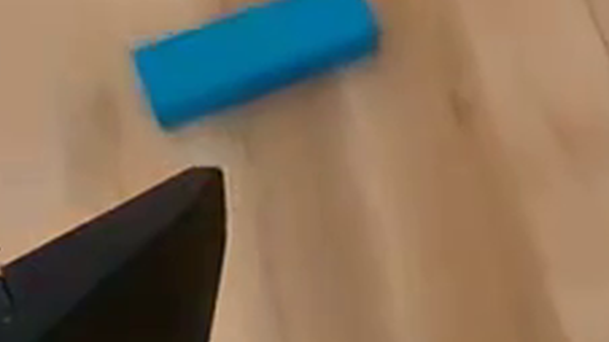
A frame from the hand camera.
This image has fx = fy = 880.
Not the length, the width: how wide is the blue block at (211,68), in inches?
1.1 inches
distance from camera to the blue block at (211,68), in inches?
10.6 inches
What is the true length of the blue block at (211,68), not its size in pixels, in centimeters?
7.3 centimeters
